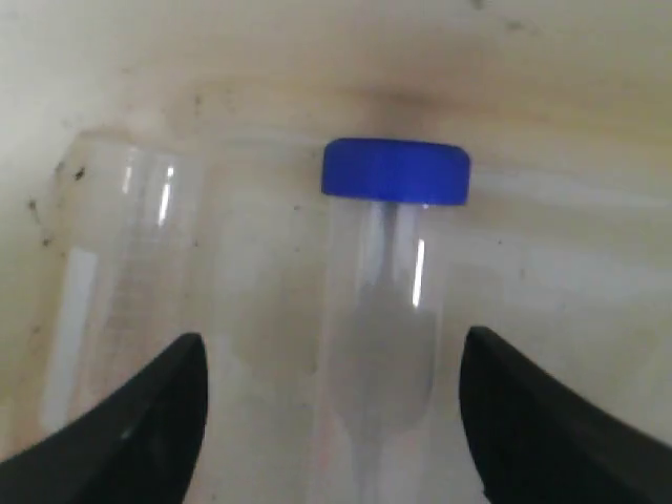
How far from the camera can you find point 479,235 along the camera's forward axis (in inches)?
5.50

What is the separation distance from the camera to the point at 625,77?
13.2 cm

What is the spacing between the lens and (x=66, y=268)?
0.145 metres

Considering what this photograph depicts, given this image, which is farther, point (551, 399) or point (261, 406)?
point (261, 406)

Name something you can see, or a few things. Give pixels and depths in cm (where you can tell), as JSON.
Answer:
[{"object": "blue cap", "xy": [396, 171]}, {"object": "capped tubes", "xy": [383, 316], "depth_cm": 14.3}]

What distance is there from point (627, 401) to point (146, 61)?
157 mm

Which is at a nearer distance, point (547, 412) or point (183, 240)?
point (547, 412)

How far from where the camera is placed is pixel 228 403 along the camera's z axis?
0.483 ft

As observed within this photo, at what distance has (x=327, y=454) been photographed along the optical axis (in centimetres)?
14.6

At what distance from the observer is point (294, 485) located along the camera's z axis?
14.7cm

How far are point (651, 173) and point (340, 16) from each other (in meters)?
0.091

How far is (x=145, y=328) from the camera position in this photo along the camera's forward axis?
0.486 feet

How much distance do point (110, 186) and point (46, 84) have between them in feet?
0.098

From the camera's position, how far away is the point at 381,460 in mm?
145

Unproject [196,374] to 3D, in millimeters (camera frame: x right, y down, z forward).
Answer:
(-27, 28, 102)

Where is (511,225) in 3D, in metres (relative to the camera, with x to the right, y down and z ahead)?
(0.048, -0.001, 0.139)
